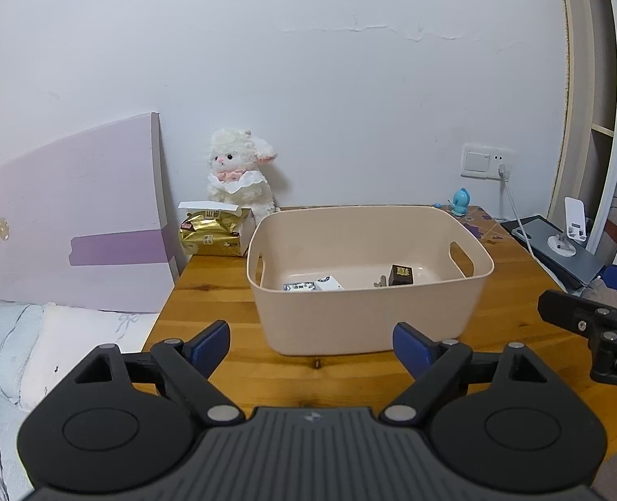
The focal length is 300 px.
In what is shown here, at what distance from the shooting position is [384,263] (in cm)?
50.6

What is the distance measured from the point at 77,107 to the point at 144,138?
29.0 cm

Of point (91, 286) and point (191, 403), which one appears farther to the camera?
point (91, 286)

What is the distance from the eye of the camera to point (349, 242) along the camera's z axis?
487 millimetres

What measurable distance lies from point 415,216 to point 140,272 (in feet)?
2.271

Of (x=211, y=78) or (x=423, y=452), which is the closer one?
(x=423, y=452)

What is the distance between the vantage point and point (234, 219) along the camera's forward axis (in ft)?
1.872

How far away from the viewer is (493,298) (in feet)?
1.410

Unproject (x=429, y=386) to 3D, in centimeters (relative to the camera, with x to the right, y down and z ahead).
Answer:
(3.2, 3.6, 7.0)

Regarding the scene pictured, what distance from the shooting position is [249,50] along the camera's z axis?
57.2cm

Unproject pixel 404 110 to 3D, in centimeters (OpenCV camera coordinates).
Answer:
(23.0, -33.9, 64.8)

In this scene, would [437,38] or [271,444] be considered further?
[437,38]

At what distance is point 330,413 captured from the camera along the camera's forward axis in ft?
0.198

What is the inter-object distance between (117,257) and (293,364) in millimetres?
630

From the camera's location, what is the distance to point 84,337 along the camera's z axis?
688 millimetres

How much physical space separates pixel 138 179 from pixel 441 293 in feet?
2.270

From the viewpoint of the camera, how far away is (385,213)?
18.39 inches

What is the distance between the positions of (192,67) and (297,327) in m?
0.638

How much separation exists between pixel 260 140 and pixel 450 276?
467 mm

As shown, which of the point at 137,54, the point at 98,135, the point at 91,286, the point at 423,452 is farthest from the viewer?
the point at 91,286

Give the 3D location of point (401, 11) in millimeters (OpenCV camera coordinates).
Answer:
(213, -561, 516)

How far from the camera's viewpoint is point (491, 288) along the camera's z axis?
0.454 m

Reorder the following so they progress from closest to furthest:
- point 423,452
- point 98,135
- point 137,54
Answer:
point 423,452 < point 137,54 < point 98,135
